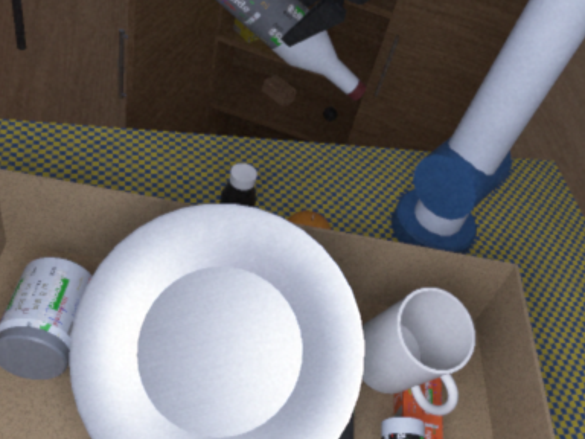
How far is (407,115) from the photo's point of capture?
1.734m

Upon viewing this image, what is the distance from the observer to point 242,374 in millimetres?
584

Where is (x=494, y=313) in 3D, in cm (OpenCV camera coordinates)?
(25.3, 11.7, 81.1)

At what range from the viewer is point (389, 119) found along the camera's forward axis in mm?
1758

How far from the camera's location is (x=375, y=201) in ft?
3.215

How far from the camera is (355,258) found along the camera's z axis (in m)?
0.784

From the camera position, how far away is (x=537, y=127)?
2587 millimetres

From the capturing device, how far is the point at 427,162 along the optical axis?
84.0 centimetres

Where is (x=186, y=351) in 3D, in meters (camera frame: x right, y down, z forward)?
(-0.094, 0.118, 0.595)

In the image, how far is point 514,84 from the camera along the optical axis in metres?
0.726

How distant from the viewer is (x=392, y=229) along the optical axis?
943 mm
